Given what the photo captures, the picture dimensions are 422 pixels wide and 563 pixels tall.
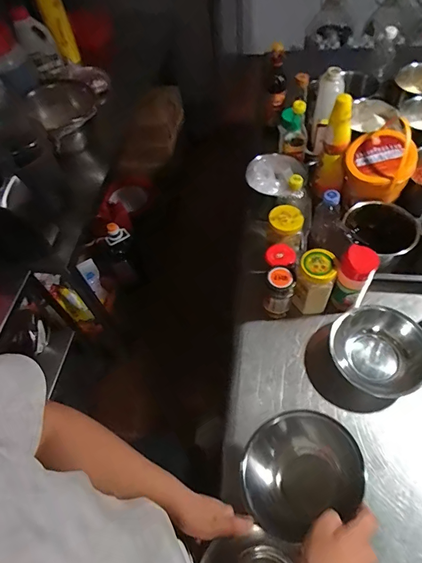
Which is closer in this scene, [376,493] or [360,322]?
[376,493]

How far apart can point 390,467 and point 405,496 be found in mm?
47

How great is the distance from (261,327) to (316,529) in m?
0.415

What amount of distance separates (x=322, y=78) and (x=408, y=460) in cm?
94.9

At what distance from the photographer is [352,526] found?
0.464 m

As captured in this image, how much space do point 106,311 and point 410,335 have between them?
1233mm

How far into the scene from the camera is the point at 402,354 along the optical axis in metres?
0.720

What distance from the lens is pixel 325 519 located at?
0.474 meters

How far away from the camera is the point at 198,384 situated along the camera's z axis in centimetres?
133.2

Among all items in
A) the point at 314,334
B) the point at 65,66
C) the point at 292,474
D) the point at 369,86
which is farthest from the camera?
the point at 65,66

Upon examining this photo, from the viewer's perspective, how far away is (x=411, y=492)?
637mm

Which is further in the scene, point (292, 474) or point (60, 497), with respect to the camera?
point (292, 474)

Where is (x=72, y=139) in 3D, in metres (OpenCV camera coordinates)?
(-0.478, -0.489, 1.258)

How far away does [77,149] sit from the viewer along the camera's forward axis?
130.6 centimetres

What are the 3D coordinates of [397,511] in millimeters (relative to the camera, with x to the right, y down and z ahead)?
(317, 389, 621)

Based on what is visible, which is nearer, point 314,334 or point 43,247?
point 314,334

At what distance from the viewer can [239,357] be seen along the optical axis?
788 millimetres

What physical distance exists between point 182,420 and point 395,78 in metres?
1.360

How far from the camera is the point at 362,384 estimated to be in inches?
28.57

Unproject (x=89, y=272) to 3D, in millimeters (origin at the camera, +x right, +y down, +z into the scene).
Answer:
(-526, -38, 1579)

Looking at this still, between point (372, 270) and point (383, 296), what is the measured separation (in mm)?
164

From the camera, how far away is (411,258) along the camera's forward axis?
89.3 centimetres

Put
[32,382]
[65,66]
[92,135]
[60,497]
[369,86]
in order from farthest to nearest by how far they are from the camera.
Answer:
1. [65,66]
2. [92,135]
3. [369,86]
4. [32,382]
5. [60,497]
